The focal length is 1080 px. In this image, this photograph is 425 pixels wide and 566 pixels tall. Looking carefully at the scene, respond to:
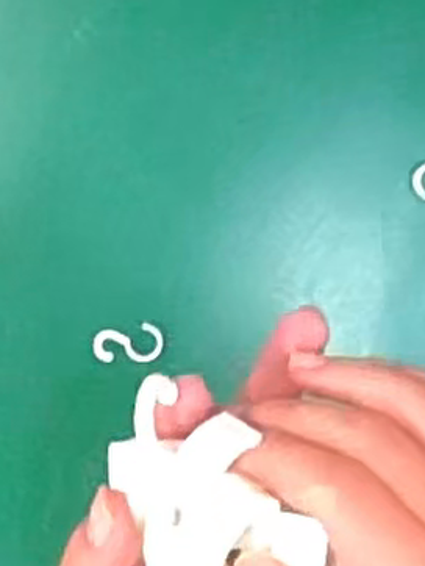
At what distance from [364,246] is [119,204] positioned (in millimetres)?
214

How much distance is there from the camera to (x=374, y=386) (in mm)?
322

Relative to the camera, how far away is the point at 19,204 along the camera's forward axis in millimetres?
911

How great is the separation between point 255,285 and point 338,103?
0.167 m

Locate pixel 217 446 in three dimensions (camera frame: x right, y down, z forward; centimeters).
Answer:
(0.2, 4.6, 30.2)

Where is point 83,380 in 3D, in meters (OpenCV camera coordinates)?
(-0.112, 0.085, 0.929)

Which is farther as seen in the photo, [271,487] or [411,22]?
[411,22]

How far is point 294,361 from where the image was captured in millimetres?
336

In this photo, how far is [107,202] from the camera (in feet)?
3.024

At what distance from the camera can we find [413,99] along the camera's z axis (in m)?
0.949

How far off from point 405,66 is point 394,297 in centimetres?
19.5

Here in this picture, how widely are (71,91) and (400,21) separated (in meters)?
0.283

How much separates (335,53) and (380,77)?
0.141 ft

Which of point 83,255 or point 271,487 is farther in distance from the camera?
point 83,255

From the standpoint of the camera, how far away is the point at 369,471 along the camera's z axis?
0.298 metres

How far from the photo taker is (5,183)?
0.907 m

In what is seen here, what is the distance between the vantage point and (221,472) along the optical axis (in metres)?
0.303

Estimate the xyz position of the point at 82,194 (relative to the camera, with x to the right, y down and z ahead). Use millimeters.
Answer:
(-112, -75, 918)

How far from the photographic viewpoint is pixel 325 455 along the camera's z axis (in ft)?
0.981

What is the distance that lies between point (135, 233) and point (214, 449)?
634 mm

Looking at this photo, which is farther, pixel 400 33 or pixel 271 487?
pixel 400 33
